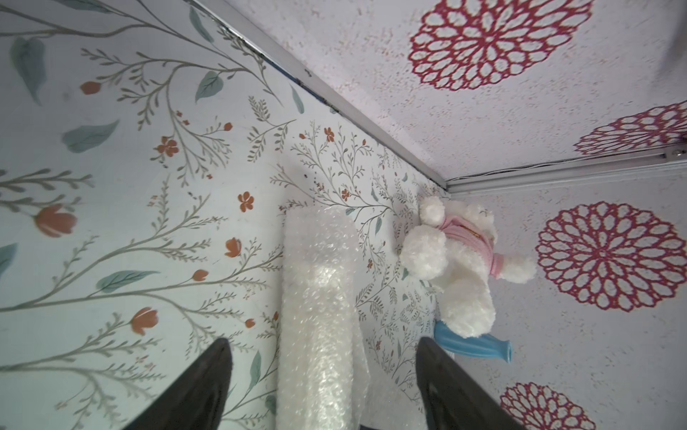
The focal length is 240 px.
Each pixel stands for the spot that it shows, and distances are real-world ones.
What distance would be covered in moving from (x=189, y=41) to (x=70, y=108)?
0.094 meters

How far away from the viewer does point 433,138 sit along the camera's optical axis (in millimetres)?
470

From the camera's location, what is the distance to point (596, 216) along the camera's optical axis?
56.8 centimetres

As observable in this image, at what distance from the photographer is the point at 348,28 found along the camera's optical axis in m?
0.262

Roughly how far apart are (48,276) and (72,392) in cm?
6.2

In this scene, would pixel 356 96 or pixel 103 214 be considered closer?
pixel 103 214

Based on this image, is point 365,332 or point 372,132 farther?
point 372,132

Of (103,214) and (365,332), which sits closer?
(103,214)

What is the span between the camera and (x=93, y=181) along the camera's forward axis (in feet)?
0.436

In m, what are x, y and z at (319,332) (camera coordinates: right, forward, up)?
(-0.020, 0.196, -0.090)

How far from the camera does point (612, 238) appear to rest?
549mm

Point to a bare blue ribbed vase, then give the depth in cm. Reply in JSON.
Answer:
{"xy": [473, 344], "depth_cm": 48.6}

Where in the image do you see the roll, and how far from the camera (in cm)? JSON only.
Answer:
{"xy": [316, 297], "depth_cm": 20.1}

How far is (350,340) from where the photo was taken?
0.211 metres

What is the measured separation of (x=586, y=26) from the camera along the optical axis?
0.259m

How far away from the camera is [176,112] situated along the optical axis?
0.169m

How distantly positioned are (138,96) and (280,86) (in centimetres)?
12.6

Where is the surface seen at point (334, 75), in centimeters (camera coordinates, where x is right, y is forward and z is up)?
(-1.4, 31.7, 17.3)

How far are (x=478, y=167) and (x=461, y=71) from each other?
0.334 metres
